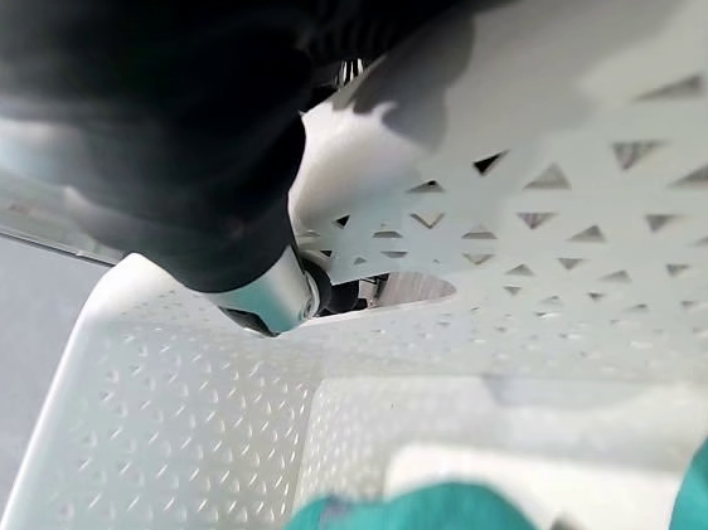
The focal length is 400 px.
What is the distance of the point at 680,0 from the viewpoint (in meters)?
0.05

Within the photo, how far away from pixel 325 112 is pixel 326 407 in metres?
0.24

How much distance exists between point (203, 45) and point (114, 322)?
0.739ft

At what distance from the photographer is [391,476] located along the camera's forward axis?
24.0 cm

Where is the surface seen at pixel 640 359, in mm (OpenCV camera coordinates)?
(91, 30, 126)

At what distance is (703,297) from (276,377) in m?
0.24

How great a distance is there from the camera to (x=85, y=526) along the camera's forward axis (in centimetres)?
20.2

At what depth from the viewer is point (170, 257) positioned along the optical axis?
68mm

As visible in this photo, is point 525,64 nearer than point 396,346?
Yes

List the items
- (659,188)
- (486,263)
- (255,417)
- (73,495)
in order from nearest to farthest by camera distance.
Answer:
1. (659,188)
2. (486,263)
3. (73,495)
4. (255,417)

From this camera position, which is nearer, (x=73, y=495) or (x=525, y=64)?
(x=525, y=64)

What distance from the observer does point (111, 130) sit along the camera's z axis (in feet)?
0.16

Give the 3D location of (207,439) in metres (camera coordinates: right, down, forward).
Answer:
(-0.093, 0.111, 0.244)

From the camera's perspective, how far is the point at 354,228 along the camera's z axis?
0.311 feet

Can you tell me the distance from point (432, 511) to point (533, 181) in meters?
0.15

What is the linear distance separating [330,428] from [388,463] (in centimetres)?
5.0

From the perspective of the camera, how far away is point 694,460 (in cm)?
11.5

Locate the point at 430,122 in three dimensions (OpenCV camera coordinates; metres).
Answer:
(0.012, -0.023, 0.067)

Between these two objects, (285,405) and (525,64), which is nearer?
(525,64)

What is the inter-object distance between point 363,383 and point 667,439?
167 mm

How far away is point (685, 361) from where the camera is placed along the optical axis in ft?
0.39

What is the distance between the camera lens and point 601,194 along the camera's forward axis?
0.07 m

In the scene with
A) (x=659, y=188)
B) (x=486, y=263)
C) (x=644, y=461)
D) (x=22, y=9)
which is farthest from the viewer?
(x=644, y=461)
